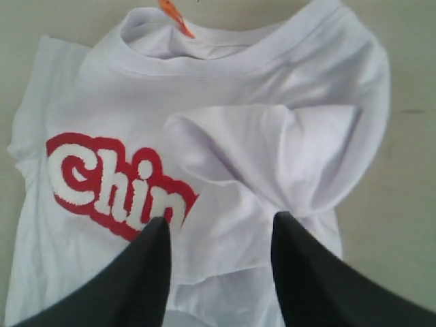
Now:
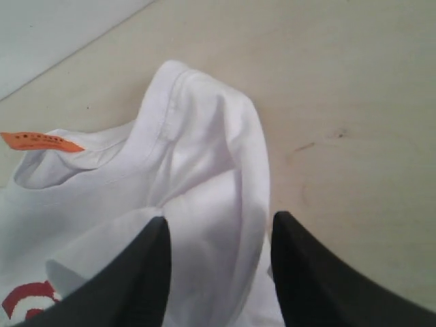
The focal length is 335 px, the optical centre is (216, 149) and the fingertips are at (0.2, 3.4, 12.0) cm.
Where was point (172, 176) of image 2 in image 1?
[279, 92]
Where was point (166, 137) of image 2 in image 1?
[290, 57]
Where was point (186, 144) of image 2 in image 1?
[308, 69]
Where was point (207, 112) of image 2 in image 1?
[349, 49]
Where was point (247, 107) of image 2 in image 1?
[384, 61]
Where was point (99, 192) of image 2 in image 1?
[200, 80]
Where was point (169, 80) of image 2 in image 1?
[329, 9]
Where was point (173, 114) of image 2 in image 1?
[312, 39]
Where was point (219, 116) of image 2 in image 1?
[356, 57]
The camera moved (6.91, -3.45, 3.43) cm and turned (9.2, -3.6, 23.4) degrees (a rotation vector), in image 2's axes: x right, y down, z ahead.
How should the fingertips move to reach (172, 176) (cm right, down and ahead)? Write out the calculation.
In image 1: (279, 92)
Lens distortion: small
Corrected for the turn = (279, 92) rotated by (-9.2, 3.6, -23.4) degrees = (282, 120)
Shift in x = 282 - 172 = 110 px
Pixels from centre = 282 - 216 = 66 px
Depth = (focal length × move right - pixels from centre × move ahead) / shift = (335 × 6.91 - 66 × 3.43) / 110 = (2314.85 - 226.38) / 110 = 2088.47 / 110 = 19.0 cm
Right of the camera = (x - centre x) × depth / focal length = (172 - 216) × 19.0 / 335 = -2.5 cm
Down from the camera = (y - centre y) × depth / focal length = (176 - 149) × 19.0 / 335 = 1.5 cm
From the fingertips = (right, down, depth) - fingertips = (-2.5, 1.5, 19.0) - (0.2, 3.4, 12.0) = (-2.7, -1.9, 7.0) cm
Would closing now pinch that exact spot? no
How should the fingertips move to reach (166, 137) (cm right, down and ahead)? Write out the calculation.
In image 1: (290, 57)
Lens distortion: small
Corrected for the turn = (290, 57) rotated by (-9.2, 3.6, -23.4) degrees = (278, 86)
Shift in x = 278 - 166 = 112 px
Pixels from centre = 278 - 216 = 62 px
Depth = (focal length × move right - pixels from centre × move ahead) / shift = (335 × 6.91 - 62 × 3.43) / 112 = (2314.85 - 212.66) / 112 = 2102.19 / 112 = 18.8 cm
Right of the camera = (x - centre x) × depth / focal length = (166 - 216) × 18.8 / 335 = -2.8 cm
Down from the camera = (y - centre y) × depth / focal length = (137 - 149) × 18.8 / 335 = -0.7 cm
From the fingertips = (right, down, depth) - fingertips = (-2.8, -0.7, 18.8) - (0.2, 3.4, 12.0) = (-3.0, -4.1, 6.8) cm
Would closing now pinch that exact spot? no
